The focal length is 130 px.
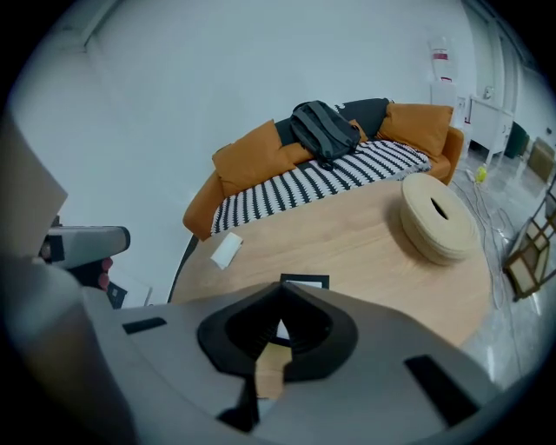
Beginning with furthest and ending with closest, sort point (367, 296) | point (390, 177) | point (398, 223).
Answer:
point (390, 177)
point (398, 223)
point (367, 296)

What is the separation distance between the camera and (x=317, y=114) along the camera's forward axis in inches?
27.76

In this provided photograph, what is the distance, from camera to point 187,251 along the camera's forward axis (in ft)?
3.907

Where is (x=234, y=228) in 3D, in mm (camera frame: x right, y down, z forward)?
(-187, 33, 510)

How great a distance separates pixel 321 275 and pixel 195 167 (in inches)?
51.01

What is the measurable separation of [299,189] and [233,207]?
413 mm

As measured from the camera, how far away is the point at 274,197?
0.682m

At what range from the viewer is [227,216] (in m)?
0.731

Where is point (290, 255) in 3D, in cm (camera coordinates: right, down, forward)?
(2.7, 9.6, 34.1)

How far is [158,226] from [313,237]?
134.5cm

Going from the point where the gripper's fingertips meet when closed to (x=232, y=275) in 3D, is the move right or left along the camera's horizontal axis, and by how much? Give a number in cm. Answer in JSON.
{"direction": "left", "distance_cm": 13.8}

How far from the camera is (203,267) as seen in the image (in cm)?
42.7

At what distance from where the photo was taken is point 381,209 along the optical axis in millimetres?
323

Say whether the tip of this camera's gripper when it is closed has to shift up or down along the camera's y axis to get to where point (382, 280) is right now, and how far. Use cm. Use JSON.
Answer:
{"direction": "down", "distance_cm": 7.3}

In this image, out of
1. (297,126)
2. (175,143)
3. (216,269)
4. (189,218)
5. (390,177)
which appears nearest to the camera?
(216,269)

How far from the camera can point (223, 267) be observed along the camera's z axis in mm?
394

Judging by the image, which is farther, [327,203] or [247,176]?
[247,176]

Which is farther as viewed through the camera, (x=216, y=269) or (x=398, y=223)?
(x=216, y=269)

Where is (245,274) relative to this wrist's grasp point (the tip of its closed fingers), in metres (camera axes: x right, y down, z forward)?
(-0.093, 0.102, 0.243)

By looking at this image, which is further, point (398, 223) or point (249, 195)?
point (249, 195)

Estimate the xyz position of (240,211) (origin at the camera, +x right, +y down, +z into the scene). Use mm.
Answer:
(-227, -47, 716)

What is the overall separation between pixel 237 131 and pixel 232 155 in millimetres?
238

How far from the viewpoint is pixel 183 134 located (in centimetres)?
81.8

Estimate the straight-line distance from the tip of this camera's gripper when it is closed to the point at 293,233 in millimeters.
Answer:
285

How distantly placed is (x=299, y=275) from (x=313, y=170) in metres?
0.621

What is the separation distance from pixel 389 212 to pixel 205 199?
2.851 ft

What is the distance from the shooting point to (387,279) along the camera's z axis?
0.213 meters
